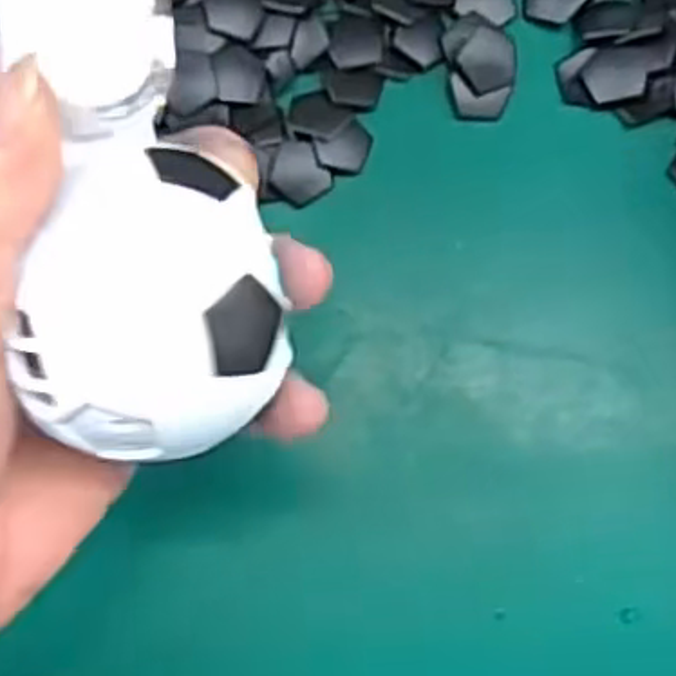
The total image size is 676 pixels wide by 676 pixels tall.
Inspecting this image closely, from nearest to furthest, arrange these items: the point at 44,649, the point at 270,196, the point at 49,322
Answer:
the point at 49,322
the point at 44,649
the point at 270,196

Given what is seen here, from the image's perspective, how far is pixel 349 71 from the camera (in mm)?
330

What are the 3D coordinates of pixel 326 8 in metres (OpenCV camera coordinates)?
(-0.004, -0.099, 0.330)

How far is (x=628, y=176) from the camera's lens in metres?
0.329

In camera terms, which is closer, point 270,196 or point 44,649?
point 44,649

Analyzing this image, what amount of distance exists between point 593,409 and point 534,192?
2.63 inches

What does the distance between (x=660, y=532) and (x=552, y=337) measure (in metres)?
0.071

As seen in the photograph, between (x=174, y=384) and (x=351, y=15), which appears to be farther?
(x=351, y=15)

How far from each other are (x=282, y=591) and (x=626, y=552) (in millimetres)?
105

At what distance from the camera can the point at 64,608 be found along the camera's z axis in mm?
297

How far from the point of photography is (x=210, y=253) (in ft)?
0.646

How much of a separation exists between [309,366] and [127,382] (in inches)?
4.90

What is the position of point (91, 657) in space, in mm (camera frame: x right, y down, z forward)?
(-70, 91, 299)

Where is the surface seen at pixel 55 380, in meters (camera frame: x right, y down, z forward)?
(-0.052, 0.008, 0.195)

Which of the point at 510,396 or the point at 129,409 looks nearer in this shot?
the point at 129,409

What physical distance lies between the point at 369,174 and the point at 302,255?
10.6 centimetres

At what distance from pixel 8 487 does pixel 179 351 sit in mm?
54

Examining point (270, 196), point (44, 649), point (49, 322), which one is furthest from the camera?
point (270, 196)

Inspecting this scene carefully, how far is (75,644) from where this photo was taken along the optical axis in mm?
297

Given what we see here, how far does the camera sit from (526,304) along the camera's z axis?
32.2 cm

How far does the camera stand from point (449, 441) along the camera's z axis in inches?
12.44

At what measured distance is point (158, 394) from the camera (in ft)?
0.643

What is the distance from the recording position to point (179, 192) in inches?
7.82
